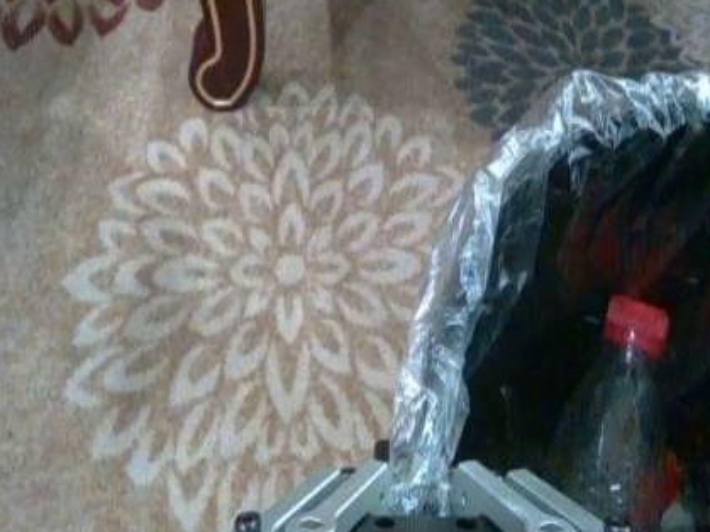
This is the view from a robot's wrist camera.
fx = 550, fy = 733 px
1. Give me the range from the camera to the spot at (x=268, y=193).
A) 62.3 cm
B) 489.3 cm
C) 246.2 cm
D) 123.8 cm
A
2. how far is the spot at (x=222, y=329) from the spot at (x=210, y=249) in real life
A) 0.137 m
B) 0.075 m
B
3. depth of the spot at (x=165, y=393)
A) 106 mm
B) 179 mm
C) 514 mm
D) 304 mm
C
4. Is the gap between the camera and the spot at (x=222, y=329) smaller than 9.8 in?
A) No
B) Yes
A
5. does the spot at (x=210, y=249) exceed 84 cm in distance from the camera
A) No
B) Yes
A
